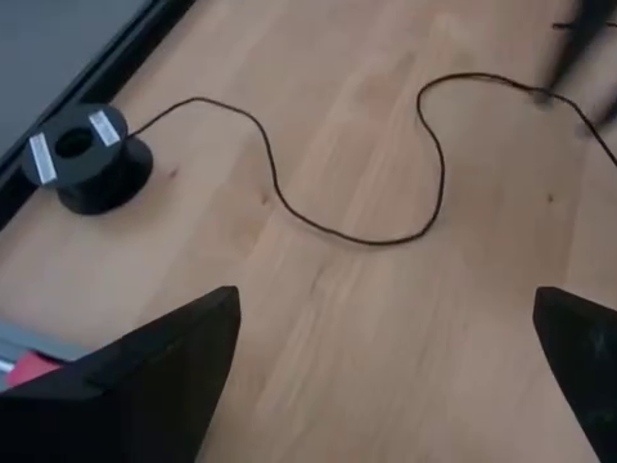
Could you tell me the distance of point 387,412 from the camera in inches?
7.85

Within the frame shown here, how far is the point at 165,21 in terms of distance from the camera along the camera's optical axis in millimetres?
372

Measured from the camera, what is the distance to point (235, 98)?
1.059 ft

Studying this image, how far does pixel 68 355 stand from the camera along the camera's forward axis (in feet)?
0.705

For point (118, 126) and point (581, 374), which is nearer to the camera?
point (581, 374)

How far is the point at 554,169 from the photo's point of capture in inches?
9.69

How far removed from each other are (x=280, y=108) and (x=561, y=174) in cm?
19.6

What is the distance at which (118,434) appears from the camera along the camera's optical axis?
0.205 feet

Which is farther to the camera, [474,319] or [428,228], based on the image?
[428,228]

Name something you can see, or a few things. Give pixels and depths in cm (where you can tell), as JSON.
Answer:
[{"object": "round black puck", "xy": [89, 157], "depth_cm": 27.1}, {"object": "cord", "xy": [361, 241]}]

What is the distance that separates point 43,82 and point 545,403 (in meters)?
0.497

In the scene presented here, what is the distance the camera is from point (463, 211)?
0.244 meters

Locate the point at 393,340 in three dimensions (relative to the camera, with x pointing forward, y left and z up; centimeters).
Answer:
(21.6, -4.5, -5.7)

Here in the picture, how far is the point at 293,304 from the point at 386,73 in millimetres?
188

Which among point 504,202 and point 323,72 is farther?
point 323,72

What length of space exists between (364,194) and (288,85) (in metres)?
0.117

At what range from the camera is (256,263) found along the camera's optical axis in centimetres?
25.2

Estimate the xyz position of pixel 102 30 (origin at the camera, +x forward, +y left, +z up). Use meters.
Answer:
(0.452, 0.211, 0.207)
